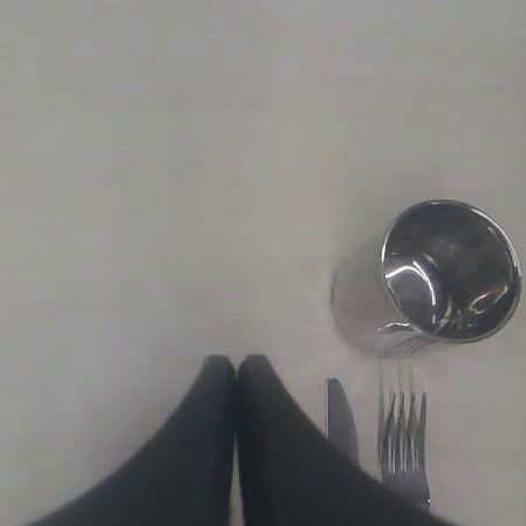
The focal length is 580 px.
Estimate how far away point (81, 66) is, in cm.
36.0
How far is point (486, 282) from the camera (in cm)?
28.6
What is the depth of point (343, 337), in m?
0.33
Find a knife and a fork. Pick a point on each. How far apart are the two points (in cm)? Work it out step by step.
Knife: pixel (340, 421), depth ≈ 31.8 cm
Fork: pixel (402, 427), depth ≈ 32.1 cm
Difference in the image plane ≈ 3.5 cm
Depth difference = 32.1 − 31.8 = 0.3 cm
Total distance = √(difference in the image plane² + depth difference²) = √(3.5² + 0.3²) = 3.5 cm
